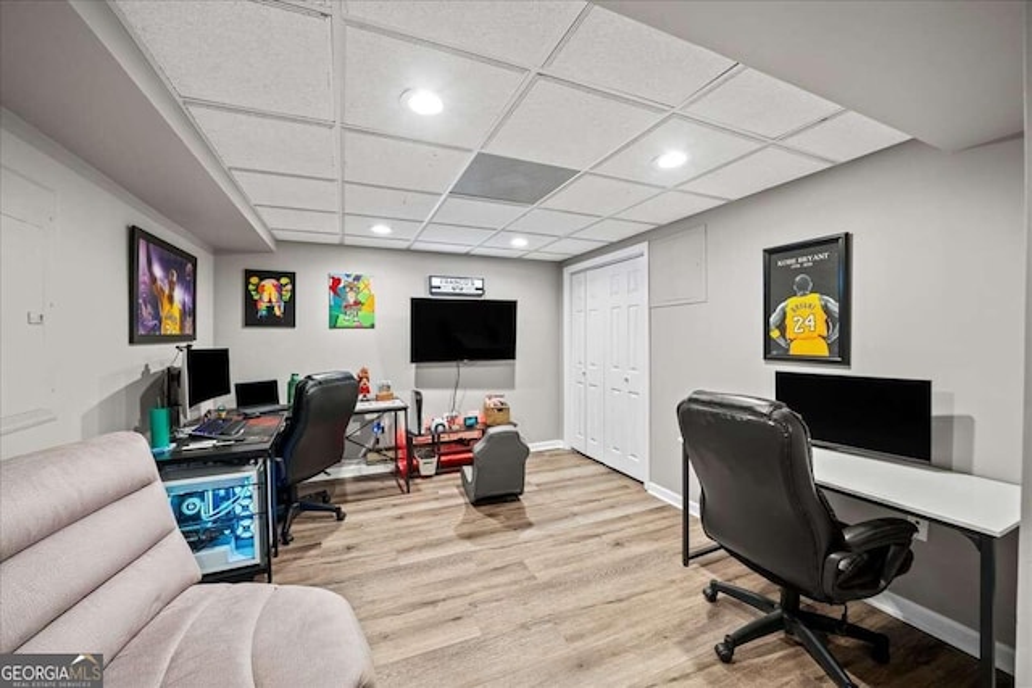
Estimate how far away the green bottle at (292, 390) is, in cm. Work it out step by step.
Edge pixels: (297, 373), (287, 404)
True size ≈ 32.1 cm
Apparent size = √((297 − 287)² + (404 − 373)²) = 33 px
Focal length ≈ 400 px
Distance from the camera = focal length × true size / apparent size = 400 × 32.1 / 33 = 389.1 cm
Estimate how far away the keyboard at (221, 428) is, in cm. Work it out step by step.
Edge pixels: (190, 430), (244, 430)
True size ≈ 34.6 cm
Apparent size = 244 − 190 = 54 px
Distance from the camera = focal length × true size / apparent size = 400 × 34.6 / 54 = 256.3 cm
